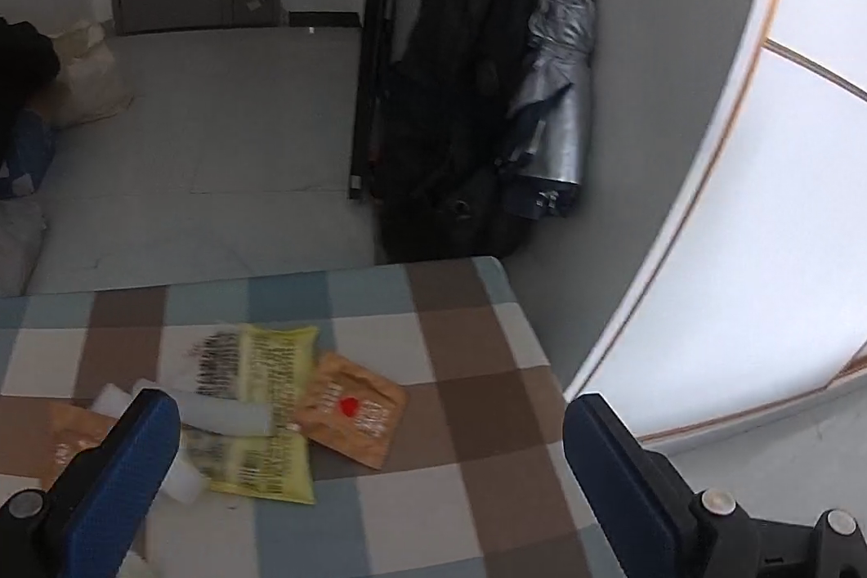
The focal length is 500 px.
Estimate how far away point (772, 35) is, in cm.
22.6
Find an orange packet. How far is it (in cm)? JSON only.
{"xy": [348, 409], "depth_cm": 30.6}
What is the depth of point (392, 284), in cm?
40.0
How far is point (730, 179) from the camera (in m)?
0.307
